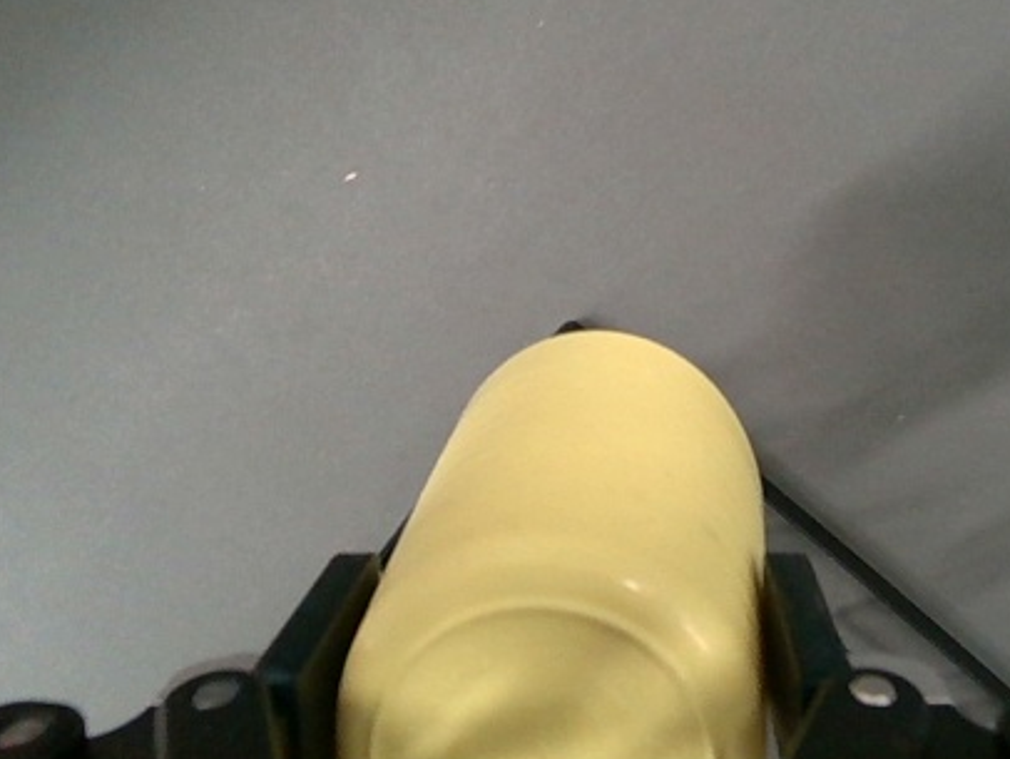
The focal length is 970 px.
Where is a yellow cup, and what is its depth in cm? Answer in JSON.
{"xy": [553, 673], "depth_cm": 11.9}
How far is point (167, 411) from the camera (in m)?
0.39
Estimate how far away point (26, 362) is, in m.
0.39
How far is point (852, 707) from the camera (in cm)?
11.1
